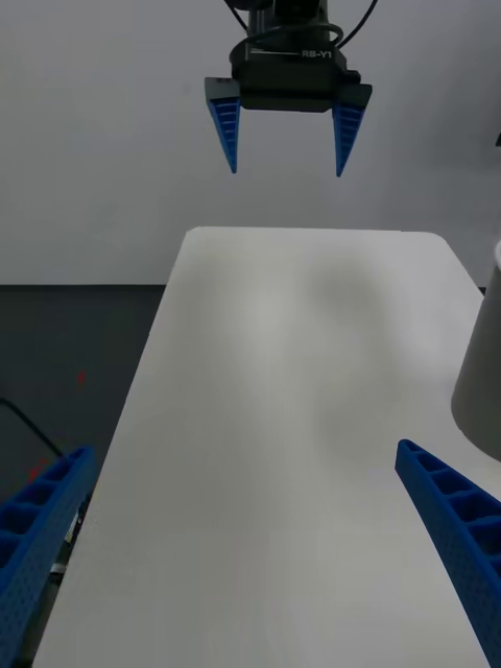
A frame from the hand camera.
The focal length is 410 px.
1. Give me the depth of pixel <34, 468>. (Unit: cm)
around 133.5 cm
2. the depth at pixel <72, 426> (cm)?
around 145.6 cm
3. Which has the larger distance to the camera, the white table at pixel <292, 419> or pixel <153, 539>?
the white table at pixel <292, 419>
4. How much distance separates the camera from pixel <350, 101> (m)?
around 0.421 m
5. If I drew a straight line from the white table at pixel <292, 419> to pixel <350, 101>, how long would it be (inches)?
around 14.9 in
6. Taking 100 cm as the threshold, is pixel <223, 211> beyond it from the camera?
yes
